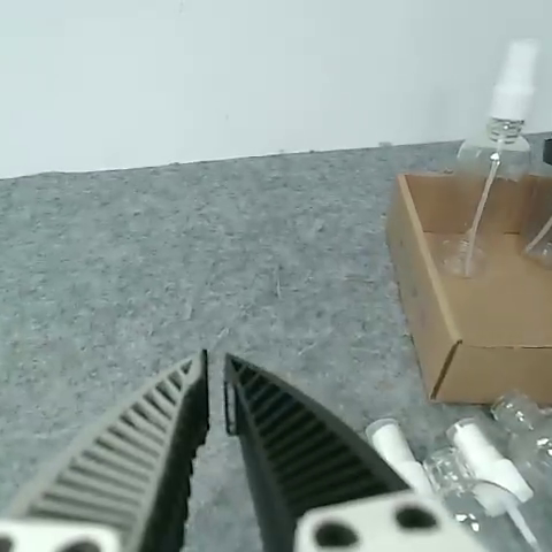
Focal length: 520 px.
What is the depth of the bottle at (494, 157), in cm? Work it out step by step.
Real size ≈ 4.6 cm
Opposite edges: (463, 143), (527, 173)
Size in pixels = sqrt((527 - 463)^2 + (173 - 143)^2) = 71 px
Depth = focal length * real size / size in pixels = 520 * 4.6 / 71 = 33.7 cm
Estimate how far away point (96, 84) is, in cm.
46.7
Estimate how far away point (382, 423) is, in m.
0.274
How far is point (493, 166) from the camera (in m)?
0.336
